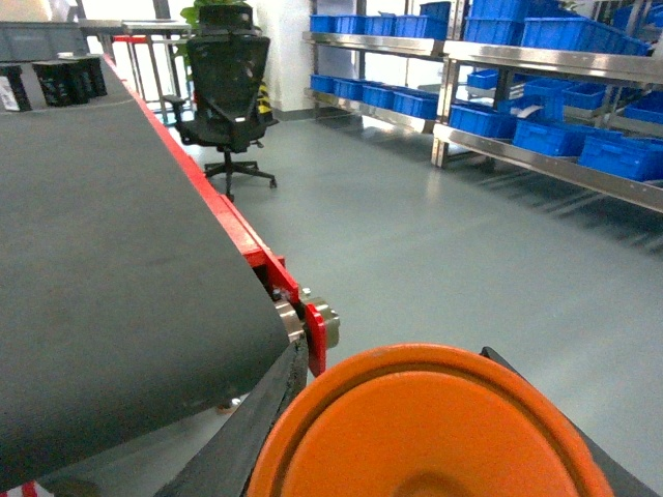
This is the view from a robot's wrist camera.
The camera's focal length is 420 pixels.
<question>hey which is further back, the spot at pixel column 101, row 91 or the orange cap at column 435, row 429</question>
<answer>The spot at pixel column 101, row 91.</answer>
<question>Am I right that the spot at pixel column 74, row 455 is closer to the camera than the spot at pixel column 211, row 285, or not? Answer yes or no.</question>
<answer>Yes.</answer>
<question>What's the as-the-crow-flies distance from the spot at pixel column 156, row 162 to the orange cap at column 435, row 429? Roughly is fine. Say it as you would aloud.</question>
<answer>Ninety-eight centimetres.</answer>
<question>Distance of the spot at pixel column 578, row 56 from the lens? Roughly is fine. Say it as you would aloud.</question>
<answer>Two hundred sixteen centimetres.</answer>
